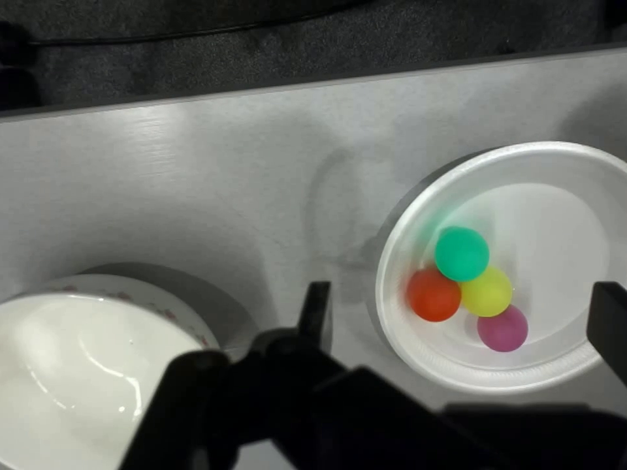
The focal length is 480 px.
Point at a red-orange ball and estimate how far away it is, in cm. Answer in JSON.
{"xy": [434, 296], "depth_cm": 34.9}
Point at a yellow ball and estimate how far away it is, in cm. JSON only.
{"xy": [486, 291], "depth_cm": 35.6}
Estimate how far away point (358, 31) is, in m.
1.049
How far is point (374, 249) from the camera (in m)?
0.376
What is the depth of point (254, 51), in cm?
105.7
